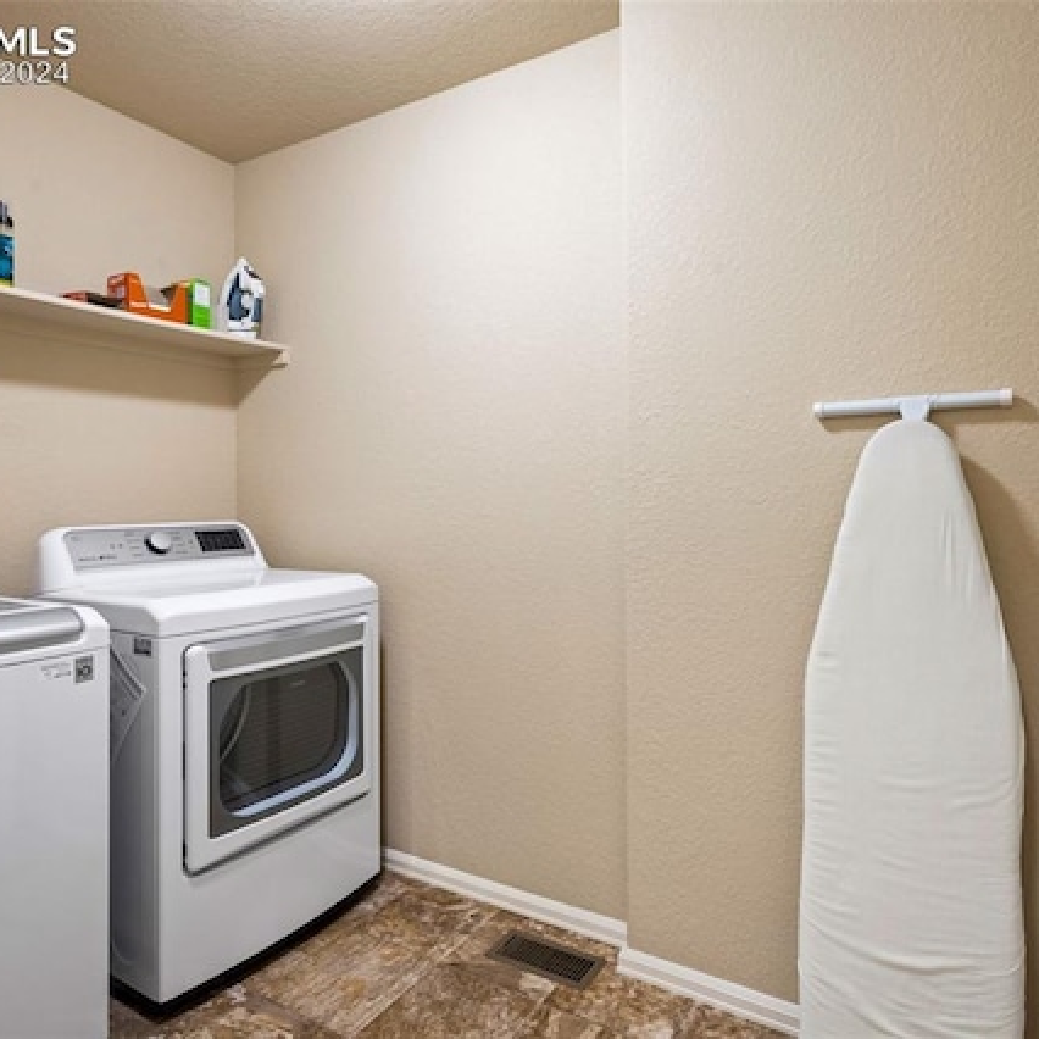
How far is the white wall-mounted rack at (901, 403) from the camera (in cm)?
146.8
